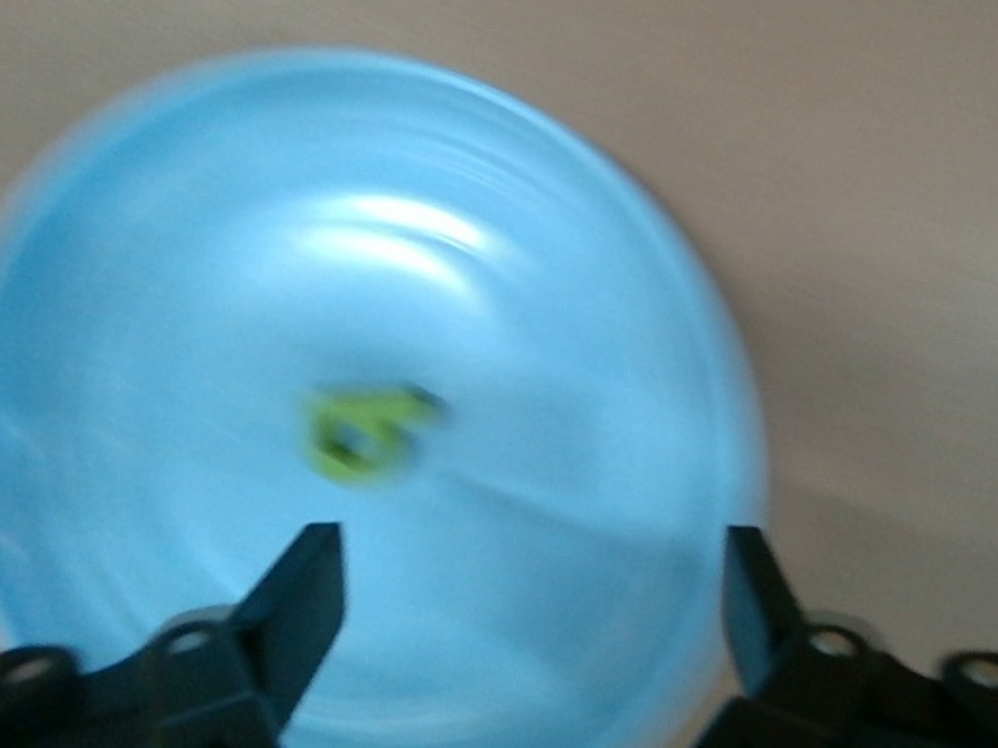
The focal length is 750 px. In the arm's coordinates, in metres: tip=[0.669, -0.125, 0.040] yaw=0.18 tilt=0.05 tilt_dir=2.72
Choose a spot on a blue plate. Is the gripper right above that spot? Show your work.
Blue plate: at (312, 283)
Where the gripper would land: (545, 523)
Gap right in the image ~ -0.059 m
Gap up in the image ~ 0.064 m
Image right, in the arm's axes = (cos(yaw), sin(yaw)) = (cos(0.18), sin(0.18)) = (0.984, 0.179)
Image up, in the arm's axes = (-sin(yaw), cos(yaw)) = (-0.179, 0.984)
Move = gap right * image right + gap up * image up = -0.059 * (0.984, 0.179) + 0.064 * (-0.179, 0.984) = (-0.070, 0.052) m
Target = tip + move = (0.669, -0.125) + (-0.070, 0.052) = (0.599, -0.073) m
Distance to move = sqrt((-0.070)**2 + 0.052**2) = 0.087 m
Lined up (within 0.02 m)? 0.087 >= 0.02, so no
